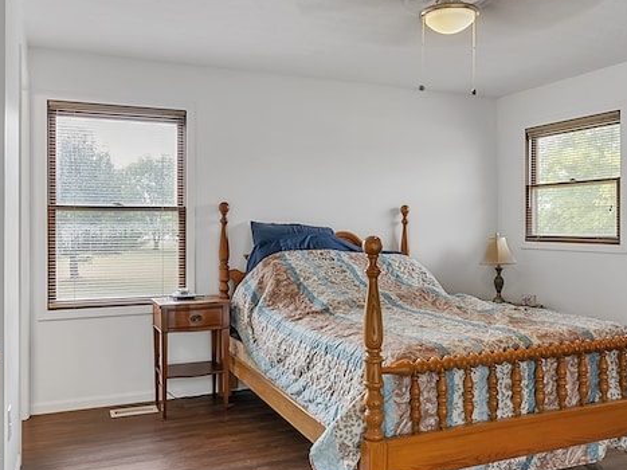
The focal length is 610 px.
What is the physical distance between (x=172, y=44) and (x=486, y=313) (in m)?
2.60

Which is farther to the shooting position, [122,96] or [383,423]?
[122,96]

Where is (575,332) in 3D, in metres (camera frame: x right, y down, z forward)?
(1.25, 0.47, 2.90)

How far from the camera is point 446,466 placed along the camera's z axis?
2476 millimetres

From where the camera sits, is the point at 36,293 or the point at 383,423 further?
the point at 36,293

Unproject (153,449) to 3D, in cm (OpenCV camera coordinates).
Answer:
(-90, 121, 342)

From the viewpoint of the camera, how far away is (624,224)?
4.42 meters

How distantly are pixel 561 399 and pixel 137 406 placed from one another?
2839 millimetres

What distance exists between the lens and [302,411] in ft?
9.91

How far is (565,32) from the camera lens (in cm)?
371

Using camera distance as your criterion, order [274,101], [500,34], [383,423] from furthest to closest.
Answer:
[274,101]
[500,34]
[383,423]

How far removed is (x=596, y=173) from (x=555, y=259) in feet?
2.56

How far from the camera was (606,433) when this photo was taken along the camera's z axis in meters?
2.80

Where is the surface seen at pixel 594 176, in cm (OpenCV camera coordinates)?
(220, -46, 474)

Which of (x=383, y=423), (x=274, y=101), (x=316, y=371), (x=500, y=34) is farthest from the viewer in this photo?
(x=274, y=101)

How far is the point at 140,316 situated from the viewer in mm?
4349

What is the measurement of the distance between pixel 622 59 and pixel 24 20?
3.95 metres

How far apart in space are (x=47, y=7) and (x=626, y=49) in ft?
11.9

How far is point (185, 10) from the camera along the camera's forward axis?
3.31 metres

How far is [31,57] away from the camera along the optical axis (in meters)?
4.03

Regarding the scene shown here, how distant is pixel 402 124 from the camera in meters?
5.25

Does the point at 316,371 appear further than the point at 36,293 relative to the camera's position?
No

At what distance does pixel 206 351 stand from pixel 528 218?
9.83ft
